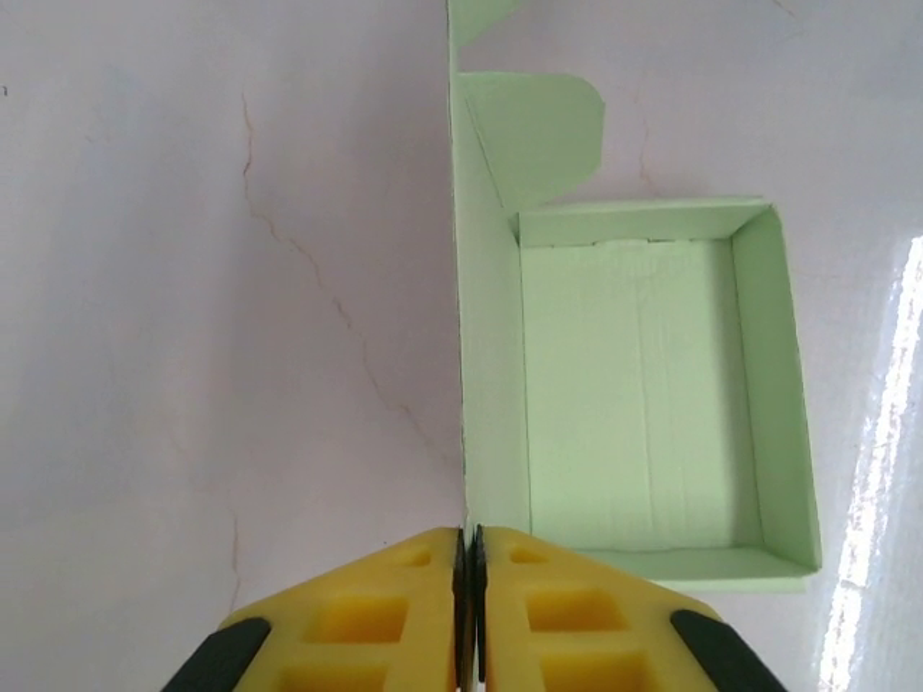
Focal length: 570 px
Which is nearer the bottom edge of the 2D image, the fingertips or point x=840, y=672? point x=840, y=672
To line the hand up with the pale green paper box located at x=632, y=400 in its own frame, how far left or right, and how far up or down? right by 0.075 m, down by 0.063 m
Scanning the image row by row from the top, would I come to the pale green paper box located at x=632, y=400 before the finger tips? yes
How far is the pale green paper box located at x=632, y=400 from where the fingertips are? 0.183 m
